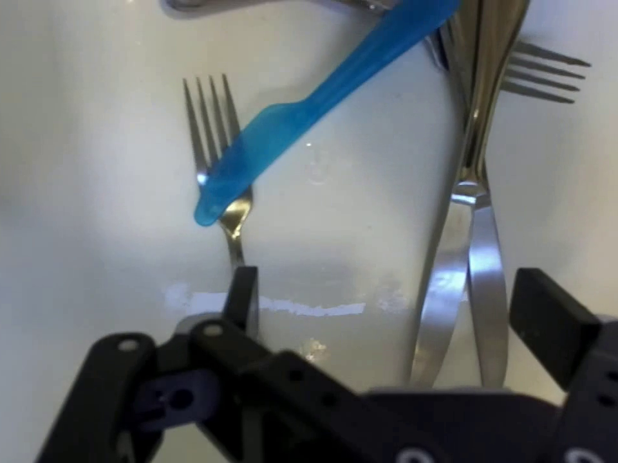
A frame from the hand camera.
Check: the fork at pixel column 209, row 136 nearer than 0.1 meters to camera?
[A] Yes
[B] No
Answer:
B
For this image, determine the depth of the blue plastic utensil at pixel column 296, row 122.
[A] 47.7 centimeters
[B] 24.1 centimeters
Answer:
B
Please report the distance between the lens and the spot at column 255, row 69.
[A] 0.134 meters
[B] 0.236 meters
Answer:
B
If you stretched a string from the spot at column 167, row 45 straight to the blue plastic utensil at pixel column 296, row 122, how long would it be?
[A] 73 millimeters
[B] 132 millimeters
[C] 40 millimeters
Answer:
A
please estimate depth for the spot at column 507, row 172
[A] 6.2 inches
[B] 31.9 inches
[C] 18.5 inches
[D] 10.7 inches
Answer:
D
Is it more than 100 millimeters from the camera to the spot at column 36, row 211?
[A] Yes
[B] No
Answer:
A
